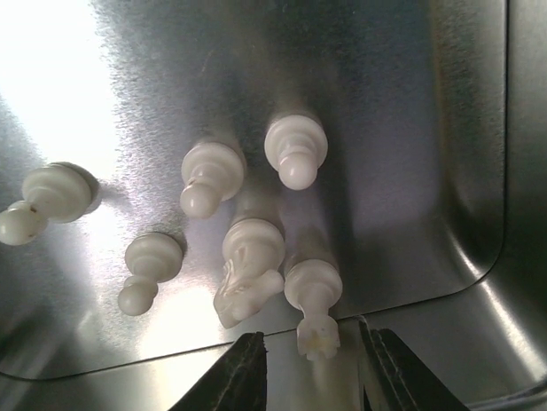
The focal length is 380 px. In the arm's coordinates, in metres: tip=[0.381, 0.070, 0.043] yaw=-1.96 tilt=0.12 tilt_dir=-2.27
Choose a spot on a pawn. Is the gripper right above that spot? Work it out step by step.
Pawn: at (56, 191)
Where the gripper would land: (318, 336)
Gap right in the image ≈ -0.064 m
Gap up in the image ≈ 0.038 m
Image right, in the arm's axes = (cos(yaw), sin(yaw)) = (cos(-1.96), sin(-1.96)) = (-0.379, -0.925)
Image up, in the arm's axes = (-sin(yaw), cos(yaw)) = (0.925, -0.379)
Move = gap right × image right + gap up × image up = -0.064 × (-0.379, -0.925) + 0.038 × (0.925, -0.379) = (0.059, 0.045) m
Target = tip + move = (0.381, 0.070) + (0.059, 0.045) = (0.440, 0.115) m
Length of the move = √(0.059² + 0.045²) = 0.074 m
Lined up (within 0.02 m)? 0.074 ≥ 0.02, so no
